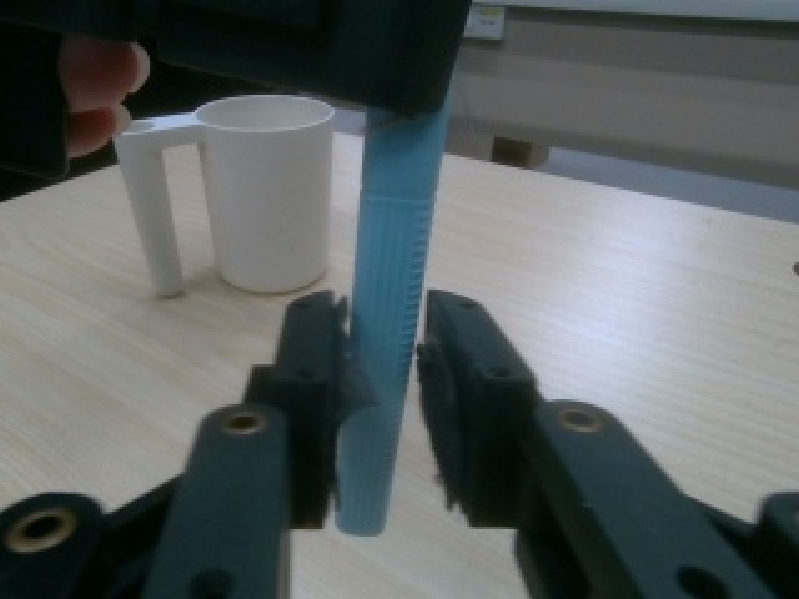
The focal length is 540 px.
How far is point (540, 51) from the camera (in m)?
1.53
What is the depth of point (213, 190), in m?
0.29
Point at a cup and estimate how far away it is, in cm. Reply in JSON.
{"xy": [260, 136], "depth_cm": 26.4}
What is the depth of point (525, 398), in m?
0.07
